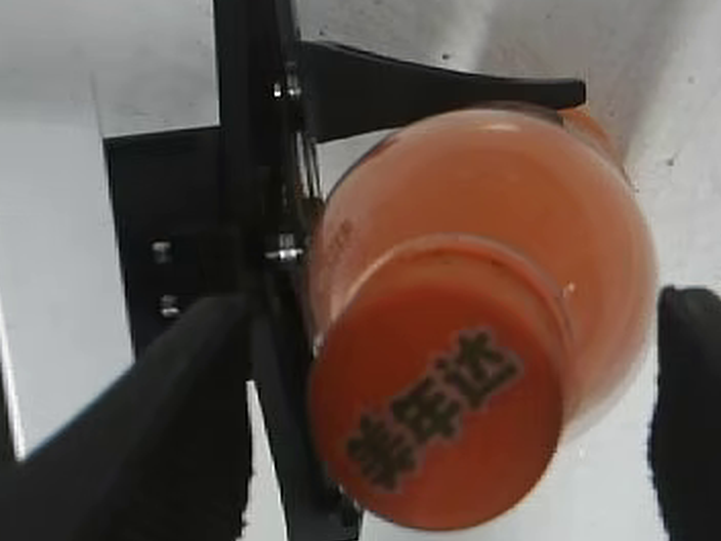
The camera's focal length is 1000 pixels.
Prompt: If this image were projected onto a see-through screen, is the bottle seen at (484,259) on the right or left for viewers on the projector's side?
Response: Right.

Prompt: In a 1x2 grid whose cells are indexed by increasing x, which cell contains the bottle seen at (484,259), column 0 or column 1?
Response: Column 1.

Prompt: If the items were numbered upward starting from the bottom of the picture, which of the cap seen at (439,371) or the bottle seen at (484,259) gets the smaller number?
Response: The cap.

